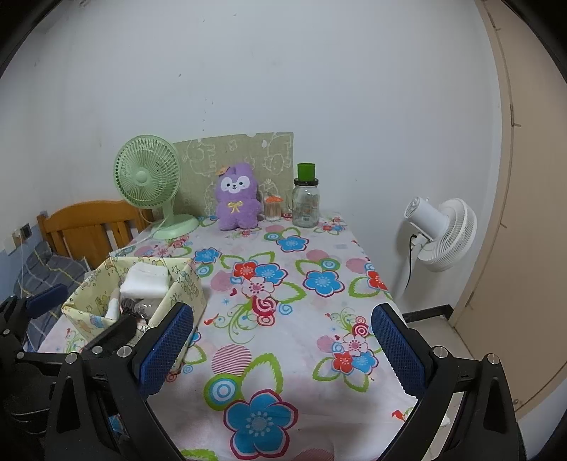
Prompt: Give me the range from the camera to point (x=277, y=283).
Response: about 42.5 cm

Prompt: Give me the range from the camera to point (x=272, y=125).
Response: about 64.9 cm

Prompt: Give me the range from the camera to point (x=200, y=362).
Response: about 26.2 cm

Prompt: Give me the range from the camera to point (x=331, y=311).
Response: about 35.0 cm

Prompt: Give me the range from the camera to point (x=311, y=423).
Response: about 18.4 cm

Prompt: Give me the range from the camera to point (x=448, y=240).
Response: about 57.0 cm

